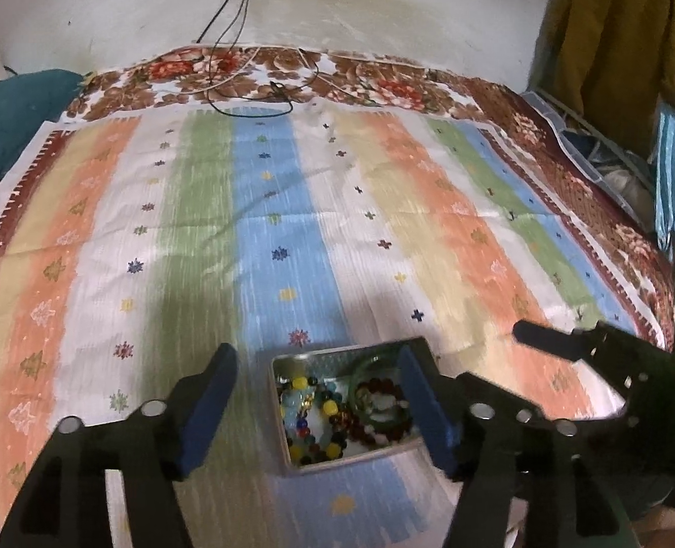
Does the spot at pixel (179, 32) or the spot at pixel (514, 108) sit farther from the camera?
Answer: The spot at pixel (514, 108).
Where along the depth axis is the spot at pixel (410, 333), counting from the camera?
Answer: ~34.5 cm.
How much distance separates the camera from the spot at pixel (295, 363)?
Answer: ~24.7 cm.
